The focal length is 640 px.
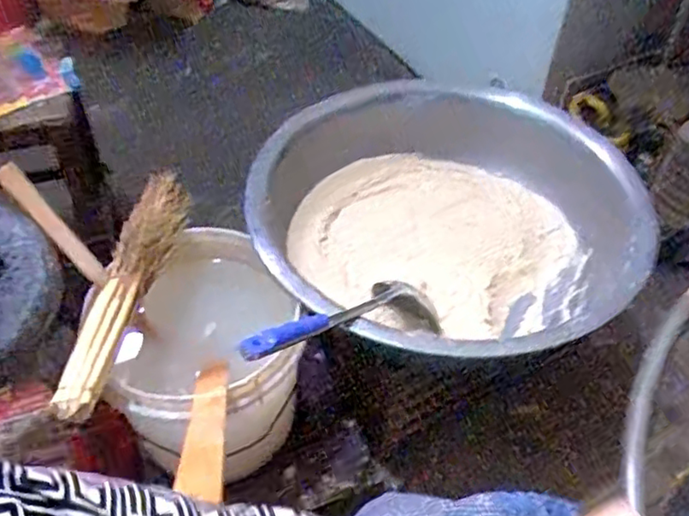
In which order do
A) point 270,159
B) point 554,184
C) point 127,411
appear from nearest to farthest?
point 127,411
point 270,159
point 554,184

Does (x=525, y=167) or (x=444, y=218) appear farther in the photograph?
(x=525, y=167)

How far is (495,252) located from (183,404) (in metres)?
0.51

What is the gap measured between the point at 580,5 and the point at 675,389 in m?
0.98

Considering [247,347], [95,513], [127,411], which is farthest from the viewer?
[127,411]

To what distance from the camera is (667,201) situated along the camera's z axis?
4.303 feet

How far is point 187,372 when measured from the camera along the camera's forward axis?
2.706 ft

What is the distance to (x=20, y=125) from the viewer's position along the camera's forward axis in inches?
36.63

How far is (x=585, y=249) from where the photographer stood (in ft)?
3.07

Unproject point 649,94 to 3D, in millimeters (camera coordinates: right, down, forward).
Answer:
(630, -338, 1320)

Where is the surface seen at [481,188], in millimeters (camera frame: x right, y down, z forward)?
(225, -115, 1049)

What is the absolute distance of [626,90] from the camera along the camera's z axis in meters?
1.33

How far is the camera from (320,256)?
36.57 inches

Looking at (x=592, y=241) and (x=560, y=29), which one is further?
(x=560, y=29)

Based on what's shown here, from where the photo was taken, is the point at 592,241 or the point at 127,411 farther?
the point at 592,241

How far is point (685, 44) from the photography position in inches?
50.23

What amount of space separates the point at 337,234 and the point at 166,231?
276mm

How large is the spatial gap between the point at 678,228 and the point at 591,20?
452mm

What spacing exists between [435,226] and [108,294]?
1.645 feet

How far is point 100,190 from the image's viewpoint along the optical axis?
4.202 ft

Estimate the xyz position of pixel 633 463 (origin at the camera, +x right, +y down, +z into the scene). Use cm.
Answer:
(22.1, 15.8, 48.9)

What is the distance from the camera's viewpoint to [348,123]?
105.6 centimetres

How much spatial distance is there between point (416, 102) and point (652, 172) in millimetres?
576
